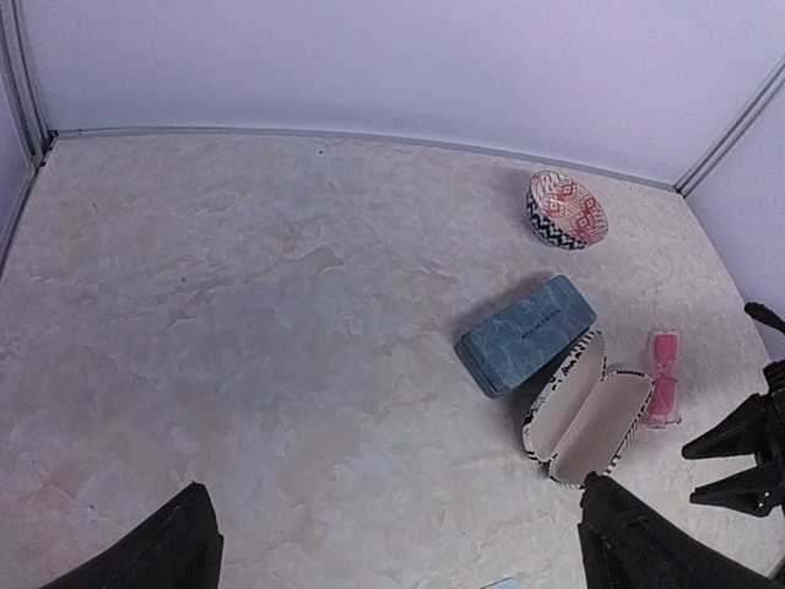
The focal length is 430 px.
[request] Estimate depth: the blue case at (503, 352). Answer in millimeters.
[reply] 375 mm, roughly.
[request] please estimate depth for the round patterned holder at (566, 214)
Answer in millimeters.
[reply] Roughly 548 mm from the viewpoint.
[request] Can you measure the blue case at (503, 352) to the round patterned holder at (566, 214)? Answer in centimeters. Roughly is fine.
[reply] About 27 cm.
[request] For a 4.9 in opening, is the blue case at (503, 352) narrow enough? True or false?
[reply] true
